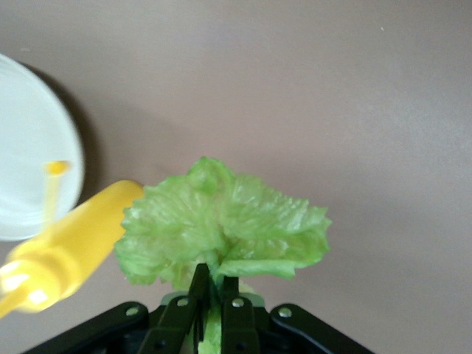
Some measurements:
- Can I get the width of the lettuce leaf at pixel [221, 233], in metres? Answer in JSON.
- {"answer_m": 0.059}
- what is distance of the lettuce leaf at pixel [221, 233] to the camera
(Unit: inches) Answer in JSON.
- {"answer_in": 5.5}
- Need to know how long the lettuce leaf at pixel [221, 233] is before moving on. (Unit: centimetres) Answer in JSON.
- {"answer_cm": 10.4}
